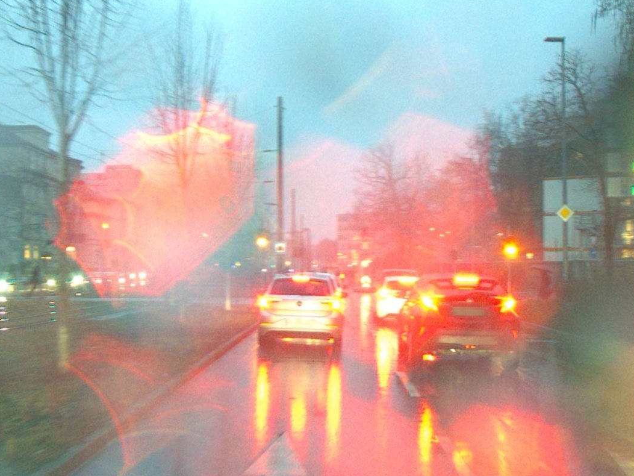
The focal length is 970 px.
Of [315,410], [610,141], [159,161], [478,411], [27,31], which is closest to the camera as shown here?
[27,31]

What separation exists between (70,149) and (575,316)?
18871 mm

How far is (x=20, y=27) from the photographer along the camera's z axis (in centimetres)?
1201

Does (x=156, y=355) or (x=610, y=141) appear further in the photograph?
(x=610, y=141)

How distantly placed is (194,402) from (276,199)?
127ft

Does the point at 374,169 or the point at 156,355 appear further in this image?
the point at 374,169

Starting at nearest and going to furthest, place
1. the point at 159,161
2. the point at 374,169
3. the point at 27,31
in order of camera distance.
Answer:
1. the point at 27,31
2. the point at 159,161
3. the point at 374,169

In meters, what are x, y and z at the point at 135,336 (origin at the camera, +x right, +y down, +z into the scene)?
(-3.94, 2.04, 20.78)

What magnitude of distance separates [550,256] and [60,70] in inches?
577

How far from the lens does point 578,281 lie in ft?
78.4

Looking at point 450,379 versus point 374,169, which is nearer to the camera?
point 450,379

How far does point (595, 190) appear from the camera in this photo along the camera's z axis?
24278 millimetres

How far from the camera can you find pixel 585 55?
77.6 ft

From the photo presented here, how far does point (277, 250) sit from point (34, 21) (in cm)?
3776

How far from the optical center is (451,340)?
51.4 ft

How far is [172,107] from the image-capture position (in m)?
22.4

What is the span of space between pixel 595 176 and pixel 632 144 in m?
1.10

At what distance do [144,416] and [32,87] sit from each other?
5.32 m

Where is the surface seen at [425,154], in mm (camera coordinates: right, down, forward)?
(1723, -1265, 15800)

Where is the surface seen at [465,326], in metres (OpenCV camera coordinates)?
(2.34, 1.35, 15.68)

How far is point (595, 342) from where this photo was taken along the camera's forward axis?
78.6ft

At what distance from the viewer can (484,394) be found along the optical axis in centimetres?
1555

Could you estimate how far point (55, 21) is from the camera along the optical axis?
39.3 ft
